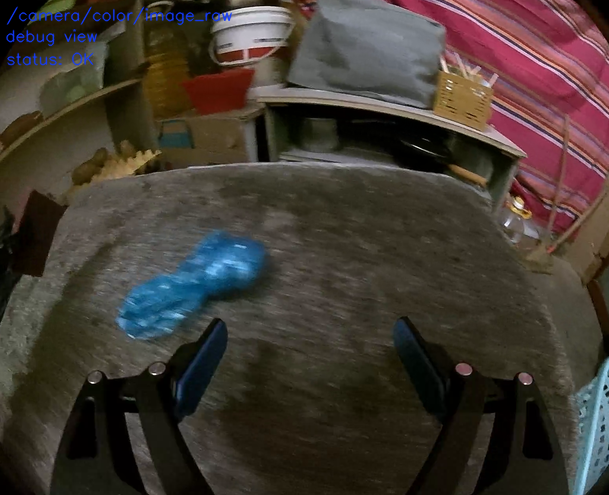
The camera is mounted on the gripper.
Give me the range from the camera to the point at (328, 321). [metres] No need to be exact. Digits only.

0.17

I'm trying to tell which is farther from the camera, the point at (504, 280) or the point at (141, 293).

point at (504, 280)

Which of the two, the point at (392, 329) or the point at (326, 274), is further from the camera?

point at (326, 274)

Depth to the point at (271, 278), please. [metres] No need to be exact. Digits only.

0.20

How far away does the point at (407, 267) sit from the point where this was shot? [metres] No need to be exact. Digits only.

0.20

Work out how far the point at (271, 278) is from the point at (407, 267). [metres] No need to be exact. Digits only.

0.12

